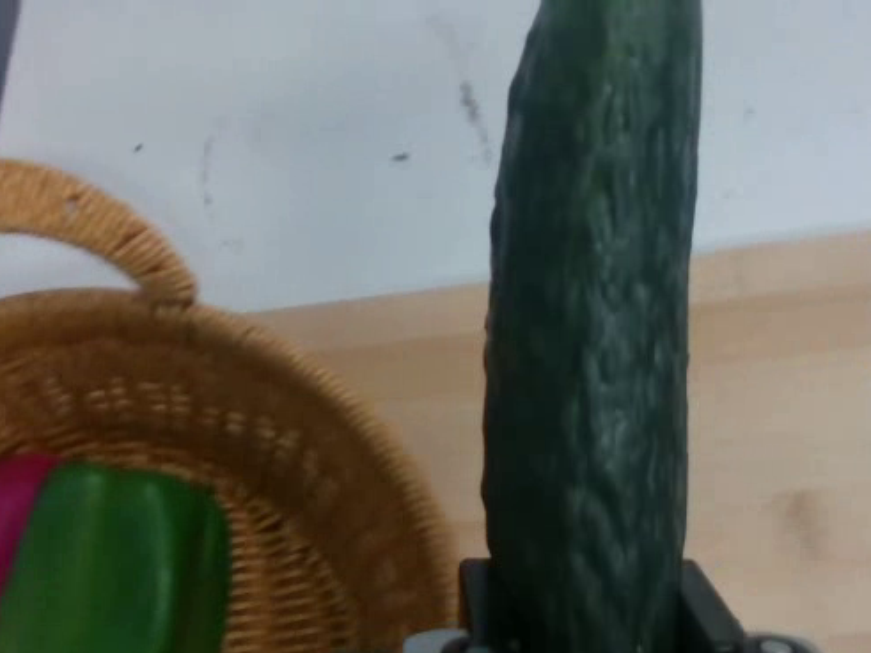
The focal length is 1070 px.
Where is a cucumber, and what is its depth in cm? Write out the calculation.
Location: (595, 407)
Opposite edges: (487, 386), (687, 392)
Apparent size = √((687 − 487)² + (392 − 386)²) = 200 px
Physical size ≈ 3.0 cm
Distance from the camera = focal length × physical size ÷ apparent size = 1070 × 3.0 ÷ 200 = 16.1 cm
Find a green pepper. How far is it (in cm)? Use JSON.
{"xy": [109, 604], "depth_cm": 31.6}
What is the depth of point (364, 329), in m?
0.404
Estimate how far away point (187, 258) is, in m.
0.428
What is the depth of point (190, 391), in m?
0.364
